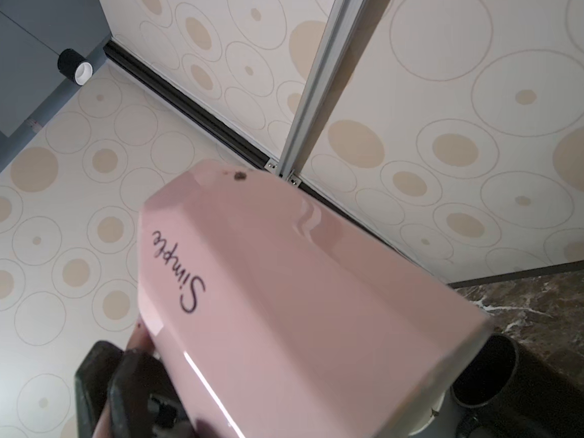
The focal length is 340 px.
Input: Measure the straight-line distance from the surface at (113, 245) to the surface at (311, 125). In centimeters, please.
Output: Straight line: 47.9 cm.
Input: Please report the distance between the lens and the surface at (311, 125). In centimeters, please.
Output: Roughly 59.3 cm from the viewpoint.
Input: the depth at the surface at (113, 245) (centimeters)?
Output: I'd estimate 69.6 cm.
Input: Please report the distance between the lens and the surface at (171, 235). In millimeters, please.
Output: About 111 mm.
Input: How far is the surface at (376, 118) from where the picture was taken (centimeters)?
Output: 54.1 cm, roughly.
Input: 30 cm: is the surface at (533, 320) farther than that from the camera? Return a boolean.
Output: true
